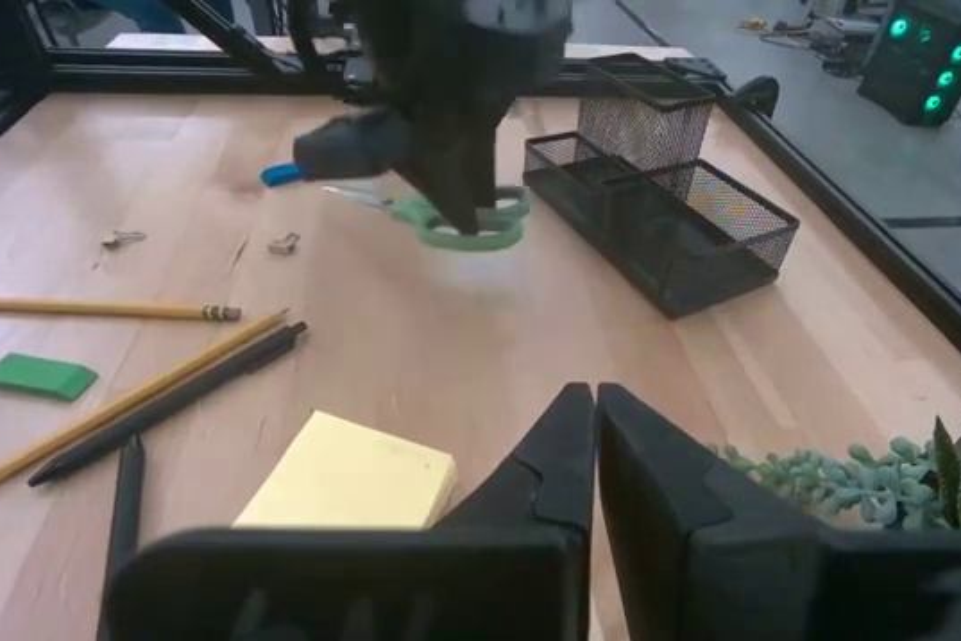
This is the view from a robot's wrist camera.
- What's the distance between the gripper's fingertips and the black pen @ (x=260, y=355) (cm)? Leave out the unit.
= 28.0
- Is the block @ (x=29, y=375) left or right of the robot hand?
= left
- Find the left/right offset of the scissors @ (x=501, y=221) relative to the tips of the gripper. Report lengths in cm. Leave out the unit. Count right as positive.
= -3.6
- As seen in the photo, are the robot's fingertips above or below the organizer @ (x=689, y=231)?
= below
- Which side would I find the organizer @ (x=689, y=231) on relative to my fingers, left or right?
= right
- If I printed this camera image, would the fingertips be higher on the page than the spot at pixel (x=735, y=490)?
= yes
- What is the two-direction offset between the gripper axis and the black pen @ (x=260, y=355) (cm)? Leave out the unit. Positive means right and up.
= [-17.3, -8.1]
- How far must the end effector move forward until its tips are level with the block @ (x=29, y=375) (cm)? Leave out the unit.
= 17.9
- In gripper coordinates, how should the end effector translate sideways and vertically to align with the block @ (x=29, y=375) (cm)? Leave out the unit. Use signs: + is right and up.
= [-28.4, -8.0]
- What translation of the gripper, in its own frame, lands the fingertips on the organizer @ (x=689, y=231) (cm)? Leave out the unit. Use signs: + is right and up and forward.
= [10.8, -4.4, 36.9]
